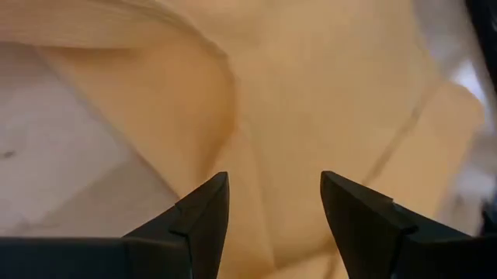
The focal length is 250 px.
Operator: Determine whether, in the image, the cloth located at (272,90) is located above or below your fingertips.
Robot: above
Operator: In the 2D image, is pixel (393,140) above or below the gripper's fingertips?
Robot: above
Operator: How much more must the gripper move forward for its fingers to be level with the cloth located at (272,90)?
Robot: 13.9cm
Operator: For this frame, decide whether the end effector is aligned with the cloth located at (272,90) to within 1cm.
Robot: no
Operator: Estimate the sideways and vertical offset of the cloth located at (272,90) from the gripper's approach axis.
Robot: right 0.9cm, then up 2.1cm
